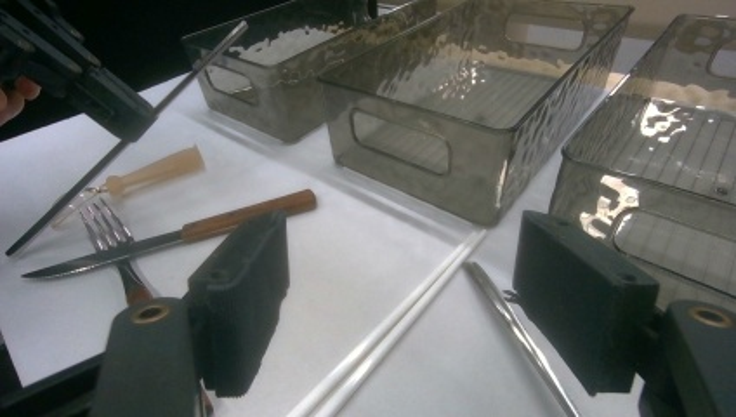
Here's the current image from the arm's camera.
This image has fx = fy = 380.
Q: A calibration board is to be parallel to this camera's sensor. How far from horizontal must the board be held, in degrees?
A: 48
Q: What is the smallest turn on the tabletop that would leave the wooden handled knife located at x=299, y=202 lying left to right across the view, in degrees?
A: 18
